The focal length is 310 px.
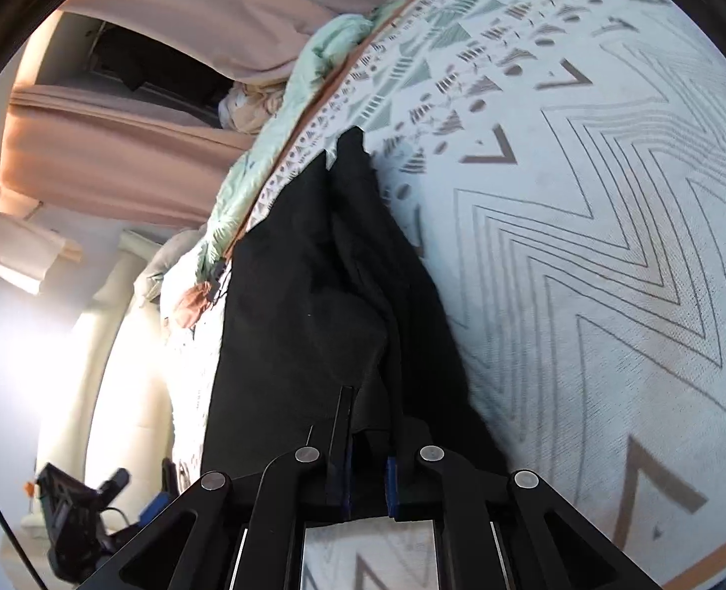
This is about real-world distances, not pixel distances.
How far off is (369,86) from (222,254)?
86.7 centimetres

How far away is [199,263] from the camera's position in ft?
3.840

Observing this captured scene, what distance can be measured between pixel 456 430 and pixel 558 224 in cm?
10.4

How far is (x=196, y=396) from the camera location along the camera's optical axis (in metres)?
0.761

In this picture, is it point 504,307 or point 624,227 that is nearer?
point 624,227

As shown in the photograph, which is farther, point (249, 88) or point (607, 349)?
point (249, 88)

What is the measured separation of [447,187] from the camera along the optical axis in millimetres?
191

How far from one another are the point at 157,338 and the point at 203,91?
145.9 centimetres

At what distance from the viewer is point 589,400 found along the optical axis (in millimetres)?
83

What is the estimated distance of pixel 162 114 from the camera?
44.09 inches

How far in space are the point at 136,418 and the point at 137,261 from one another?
1.044m

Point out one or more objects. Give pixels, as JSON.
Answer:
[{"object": "stand", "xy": [80, 512]}]

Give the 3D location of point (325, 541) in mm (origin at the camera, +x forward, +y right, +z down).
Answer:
(159, -27, 168)

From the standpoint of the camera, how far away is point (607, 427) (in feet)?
0.239

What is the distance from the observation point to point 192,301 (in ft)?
3.573

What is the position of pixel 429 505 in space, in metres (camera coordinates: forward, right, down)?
(0.057, 0.015, 0.048)

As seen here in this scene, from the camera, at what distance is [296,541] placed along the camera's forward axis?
45mm

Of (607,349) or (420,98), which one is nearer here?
(607,349)
